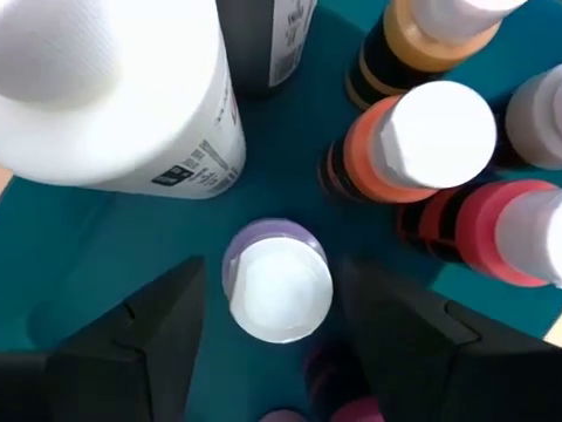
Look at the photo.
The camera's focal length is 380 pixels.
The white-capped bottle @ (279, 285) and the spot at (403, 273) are 0.123 m apart.
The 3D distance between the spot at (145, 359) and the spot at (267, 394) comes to 0.161 m.
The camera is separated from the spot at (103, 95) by 0.055 m.
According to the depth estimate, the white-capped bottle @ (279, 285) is 0.096 m from the camera.
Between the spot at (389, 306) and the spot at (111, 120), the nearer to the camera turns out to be the spot at (111, 120).
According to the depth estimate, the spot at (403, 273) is 0.201 m from the camera.
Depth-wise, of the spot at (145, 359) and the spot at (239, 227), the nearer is the spot at (145, 359).
